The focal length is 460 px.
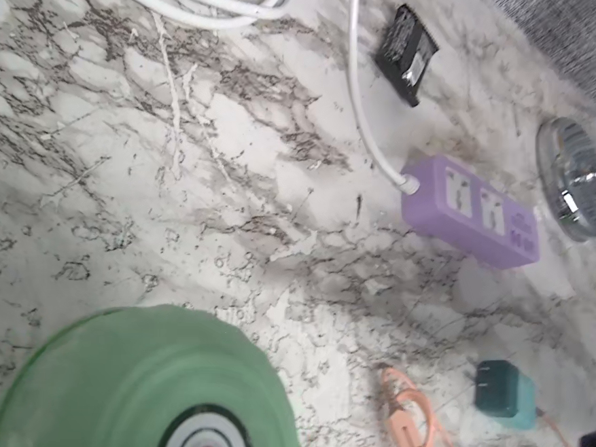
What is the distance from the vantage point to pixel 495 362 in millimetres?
402

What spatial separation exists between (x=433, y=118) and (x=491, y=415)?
0.244m

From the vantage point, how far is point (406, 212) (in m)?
0.385

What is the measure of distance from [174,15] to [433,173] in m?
0.220

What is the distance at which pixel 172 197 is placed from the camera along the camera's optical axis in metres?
0.245

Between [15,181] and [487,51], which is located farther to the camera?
[487,51]

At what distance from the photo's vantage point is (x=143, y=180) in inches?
9.24

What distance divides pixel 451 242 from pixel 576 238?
0.266 metres

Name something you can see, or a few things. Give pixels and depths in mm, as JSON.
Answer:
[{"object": "teal cube charger", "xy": [506, 399], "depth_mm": 380}, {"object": "purple power strip", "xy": [469, 215], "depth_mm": 394}]

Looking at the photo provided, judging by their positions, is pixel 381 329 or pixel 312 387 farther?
pixel 381 329

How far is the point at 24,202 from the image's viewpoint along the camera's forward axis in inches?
7.49

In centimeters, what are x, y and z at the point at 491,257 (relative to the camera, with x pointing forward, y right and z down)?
(44.5, 16.7, 3.1)

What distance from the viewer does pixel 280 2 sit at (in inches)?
13.76

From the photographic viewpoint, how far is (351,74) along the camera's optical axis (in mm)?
379

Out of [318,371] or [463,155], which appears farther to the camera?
[463,155]

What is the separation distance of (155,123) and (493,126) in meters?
0.401

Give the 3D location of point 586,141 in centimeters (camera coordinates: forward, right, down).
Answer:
(64.7, 34.5, -9.1)

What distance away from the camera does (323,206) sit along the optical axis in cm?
32.6
